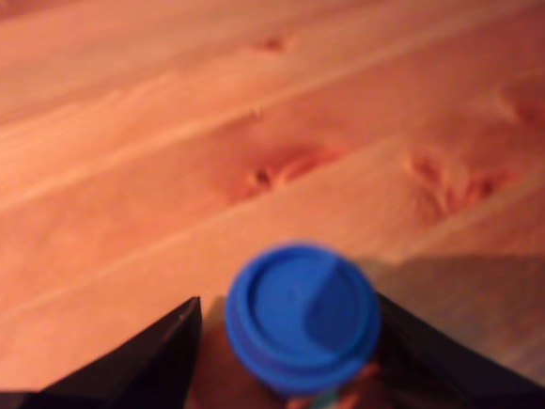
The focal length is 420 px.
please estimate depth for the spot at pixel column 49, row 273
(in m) around 0.147 m
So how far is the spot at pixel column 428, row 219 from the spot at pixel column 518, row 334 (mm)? around 49 mm
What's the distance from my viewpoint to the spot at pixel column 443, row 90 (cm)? around 21.2 cm
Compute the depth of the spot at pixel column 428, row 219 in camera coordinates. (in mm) around 163 mm
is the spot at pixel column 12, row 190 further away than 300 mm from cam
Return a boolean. false
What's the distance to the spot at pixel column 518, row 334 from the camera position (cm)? around 13.6 cm
